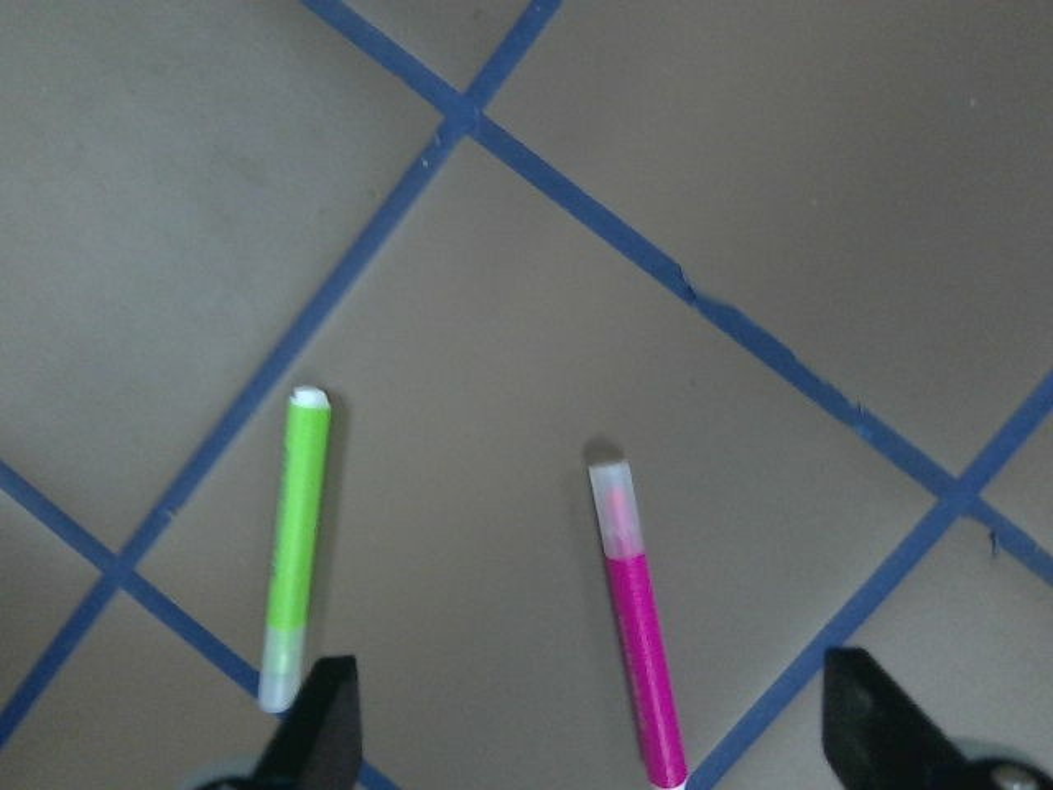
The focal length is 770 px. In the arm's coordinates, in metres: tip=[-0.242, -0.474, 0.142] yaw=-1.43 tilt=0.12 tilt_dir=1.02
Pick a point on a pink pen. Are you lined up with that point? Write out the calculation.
Pink pen: at (612, 478)
Spot straight below the gripper: (594, 527)
Gap right in the image ≈ 0.008 m
Gap up in the image ≈ 0.020 m
Image right, in the arm's axes = (cos(yaw), sin(yaw)) = (cos(-1.43), sin(-1.43)) = (0.140, -0.990)
Image up, in the arm's axes = (-sin(yaw), cos(yaw)) = (0.990, 0.140)
Move = gap right · image right + gap up · image up = 0.008 · (0.140, -0.990) + 0.020 · (0.990, 0.140) = (0.021, -0.005) m
Target = tip + move = (-0.242, -0.474) + (0.021, -0.005) = (-0.221, -0.479) m
Length of the move = √(0.021² + (-0.005)²) = 0.022 m
Lined up (within 0.02 m)? 0.022 ≥ 0.02, so no
